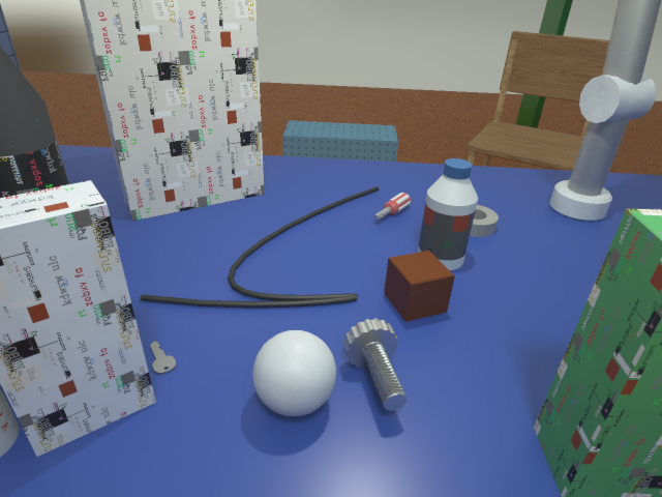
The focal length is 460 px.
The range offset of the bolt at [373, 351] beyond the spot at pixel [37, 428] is 2.7 in.
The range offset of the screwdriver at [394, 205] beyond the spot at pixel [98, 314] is 13.7 in.
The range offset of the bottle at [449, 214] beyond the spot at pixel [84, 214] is 9.5 in.
